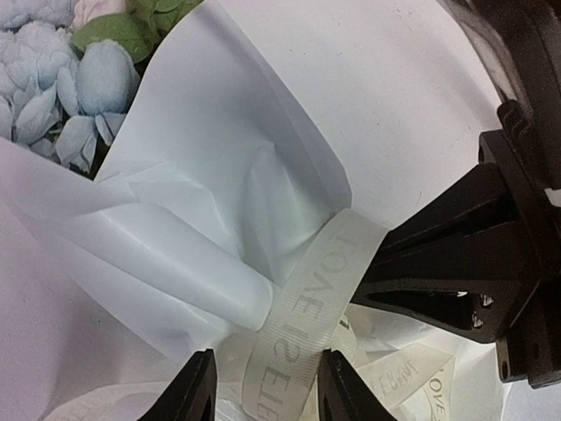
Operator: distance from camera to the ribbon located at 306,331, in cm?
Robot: 9.6 cm or so.
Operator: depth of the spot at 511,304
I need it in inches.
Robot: About 3.1 in.
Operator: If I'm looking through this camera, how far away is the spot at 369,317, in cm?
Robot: 13.8 cm or so.
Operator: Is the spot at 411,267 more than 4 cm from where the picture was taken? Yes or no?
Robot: Yes.
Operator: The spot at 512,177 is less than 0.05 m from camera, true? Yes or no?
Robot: No.
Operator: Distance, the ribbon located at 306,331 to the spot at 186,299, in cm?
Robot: ~4.0 cm
